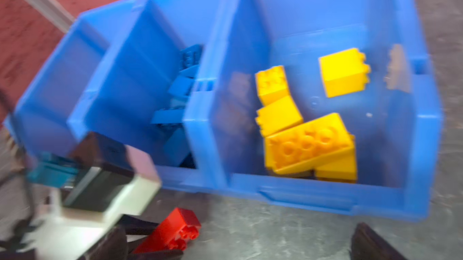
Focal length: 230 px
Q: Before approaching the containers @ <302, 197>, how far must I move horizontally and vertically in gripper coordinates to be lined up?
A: right 2.0in / down 2.0in
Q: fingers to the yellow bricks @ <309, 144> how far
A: 4.7in
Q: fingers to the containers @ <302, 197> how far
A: 4.0in
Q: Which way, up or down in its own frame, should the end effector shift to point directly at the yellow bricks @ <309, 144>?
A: down
